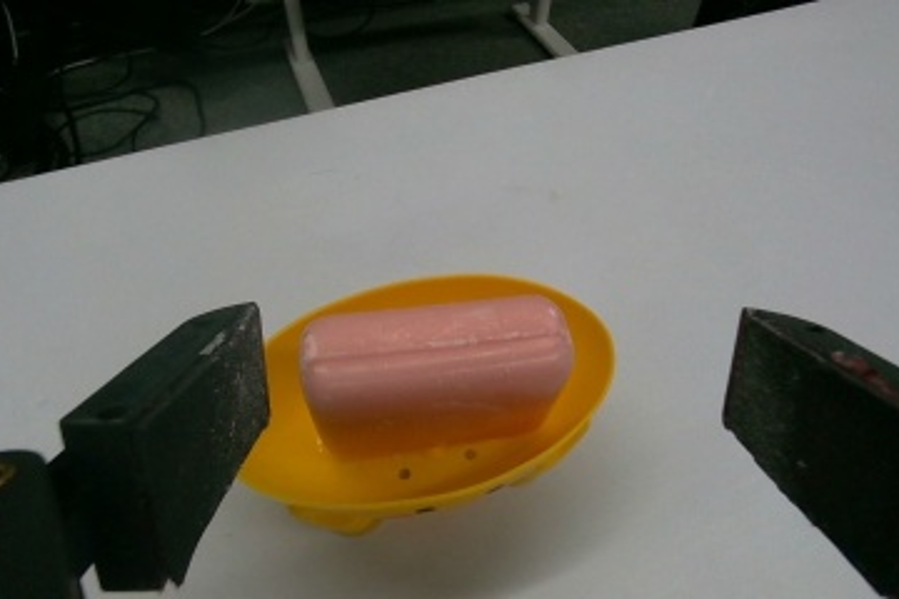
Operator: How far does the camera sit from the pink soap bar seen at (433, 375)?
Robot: ~149 mm
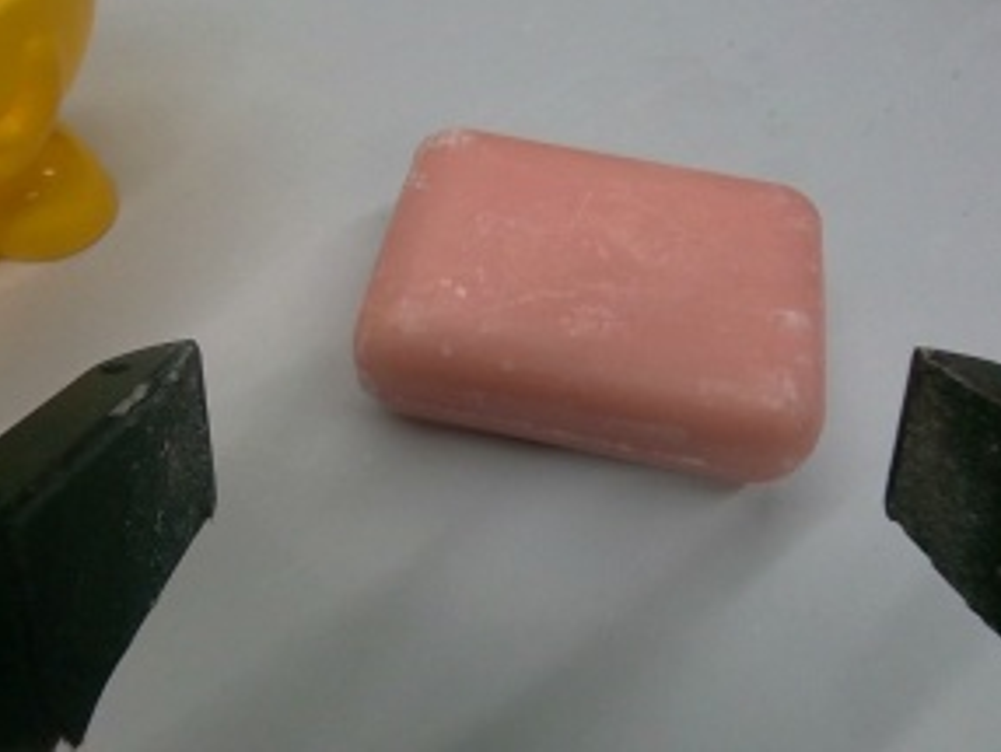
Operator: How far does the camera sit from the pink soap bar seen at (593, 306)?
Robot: ~123 mm
